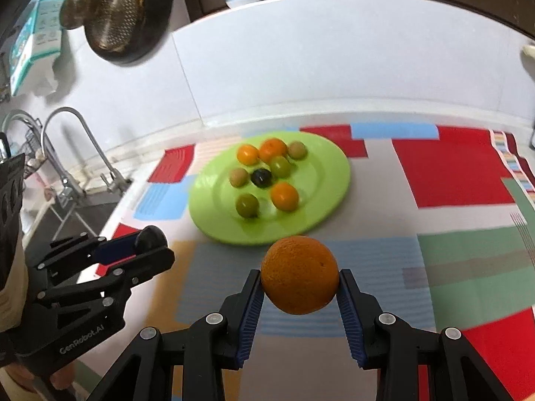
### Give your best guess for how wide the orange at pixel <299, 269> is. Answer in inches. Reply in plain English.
Side to side, the width of the orange at pixel <299, 269> is about 1.4 in.

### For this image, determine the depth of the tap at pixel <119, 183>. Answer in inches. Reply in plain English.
From the viewpoint of this photo, the tap at pixel <119, 183> is 15.3 in away.

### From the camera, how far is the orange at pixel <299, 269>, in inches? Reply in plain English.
In camera coordinates, the orange at pixel <299, 269> has a depth of 3.9 in.

